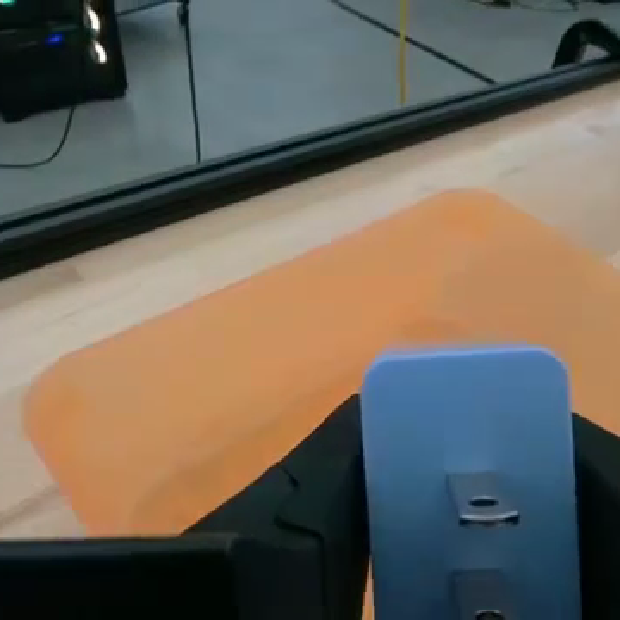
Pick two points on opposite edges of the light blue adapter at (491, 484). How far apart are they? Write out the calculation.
True size ≈ 2.8 cm
Edges: (366, 491), (575, 480)
Size in pixels = √((575 - 366)² + (491 - 480)²) = 209 px
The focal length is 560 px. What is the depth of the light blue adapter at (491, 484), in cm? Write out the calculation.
Depth = focal length × true size / size in pixels = 560 × 2.8 / 209 = 7.5 cm
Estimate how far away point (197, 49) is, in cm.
265.6
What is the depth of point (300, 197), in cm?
33.5
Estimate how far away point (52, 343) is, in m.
0.231
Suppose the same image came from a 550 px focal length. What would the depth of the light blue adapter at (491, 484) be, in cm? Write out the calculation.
Depth = focal length × true size / size in pixels = 550 × 2.8 / 209 = 7.4 cm
